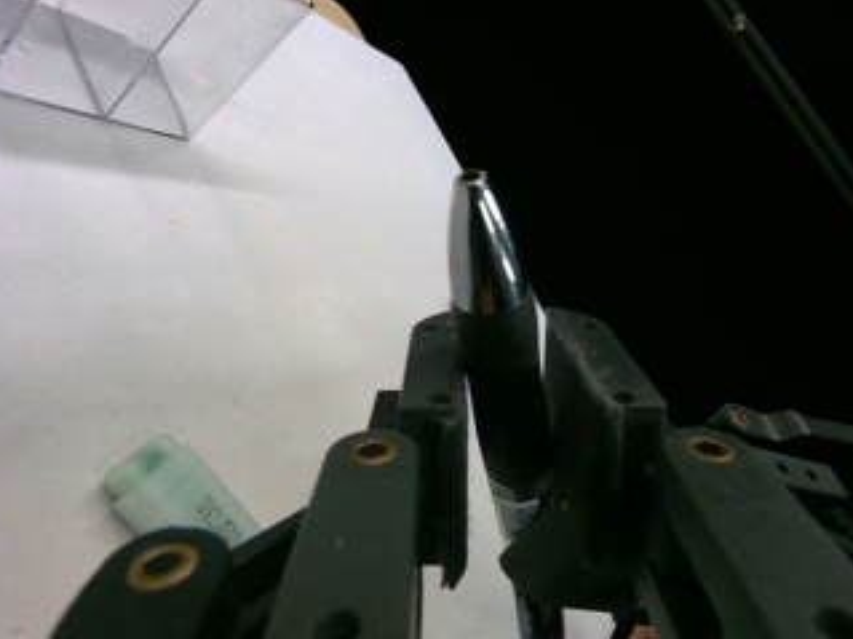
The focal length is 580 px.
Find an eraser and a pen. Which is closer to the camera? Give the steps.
Eraser: at (167, 490), depth: about 15.7 cm
Pen: at (493, 303), depth: about 8.3 cm
Compare the depths: 8.3 < 15.7
Answer: pen
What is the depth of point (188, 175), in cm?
25.2
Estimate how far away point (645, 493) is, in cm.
7.5
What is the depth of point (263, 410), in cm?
21.8
